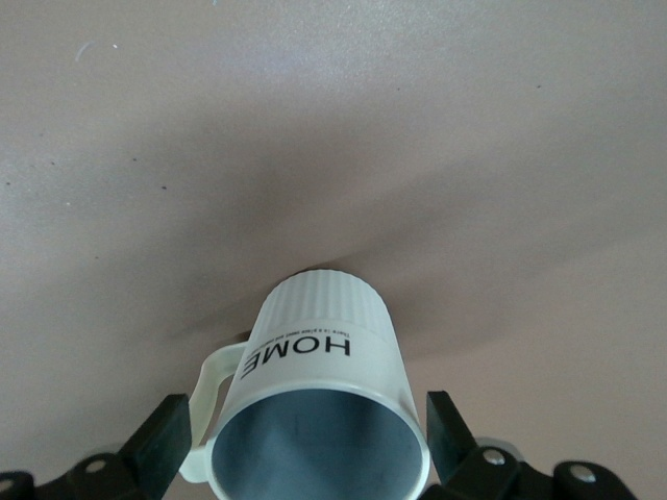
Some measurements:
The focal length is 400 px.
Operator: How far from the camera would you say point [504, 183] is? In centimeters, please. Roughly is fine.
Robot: Roughly 21 cm.
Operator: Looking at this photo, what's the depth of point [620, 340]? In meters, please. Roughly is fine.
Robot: It's about 0.25 m away.
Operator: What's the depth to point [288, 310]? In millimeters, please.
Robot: It's 178 mm away.
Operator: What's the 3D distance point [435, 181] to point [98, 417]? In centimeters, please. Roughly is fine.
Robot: Just about 26 cm.
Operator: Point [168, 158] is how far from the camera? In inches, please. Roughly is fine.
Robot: It's 8 in away.
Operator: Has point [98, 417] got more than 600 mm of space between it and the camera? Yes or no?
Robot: no
